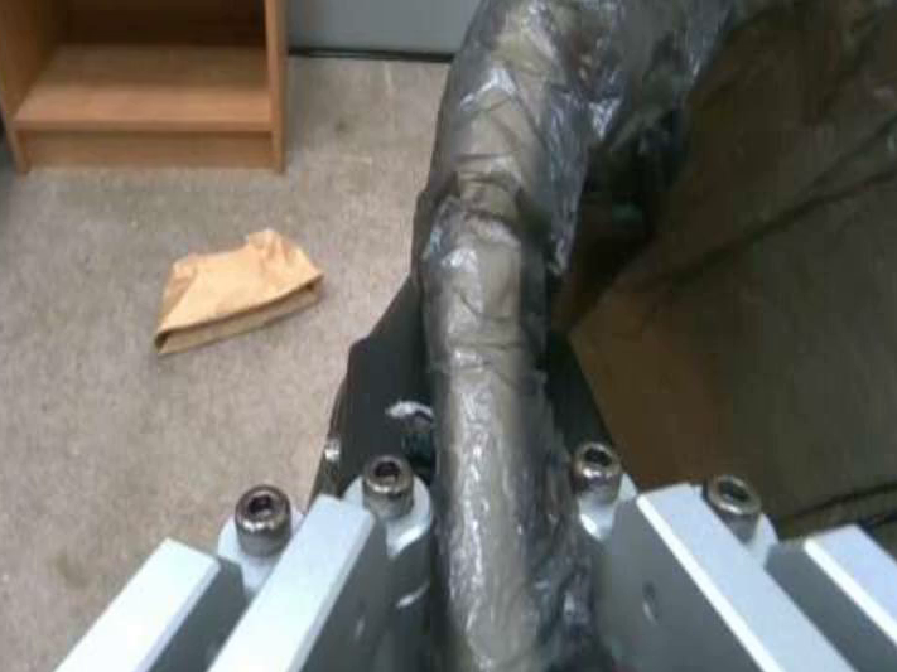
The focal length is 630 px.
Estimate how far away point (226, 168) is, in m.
0.926
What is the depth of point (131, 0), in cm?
107.1
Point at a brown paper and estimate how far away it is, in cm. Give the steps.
Position in the image: (235, 289)
Opposite edges: (158, 314), (311, 260)
Size in pixels = sqrt((311 - 158)^2 + (314 - 260)^2) = 162 px
Physical size ≈ 18.0 cm
Depth = focal length * physical size / size in pixels = 630 * 18.0 / 162 = 70.0 cm
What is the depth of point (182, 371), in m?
0.697
